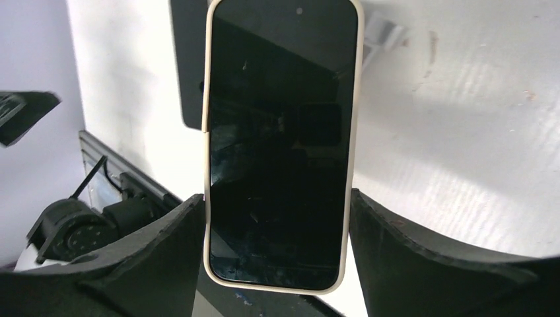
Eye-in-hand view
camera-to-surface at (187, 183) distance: 37.8 cm
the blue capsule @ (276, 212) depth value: blue capsule not found
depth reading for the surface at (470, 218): 17.4 cm
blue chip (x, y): no blue chip in view
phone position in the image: (280, 145)
